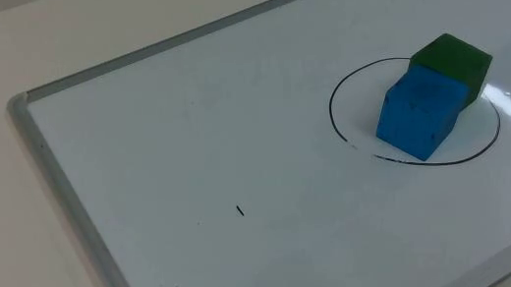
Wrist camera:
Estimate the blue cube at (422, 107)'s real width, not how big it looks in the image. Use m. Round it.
Somewhere near 0.06 meters.
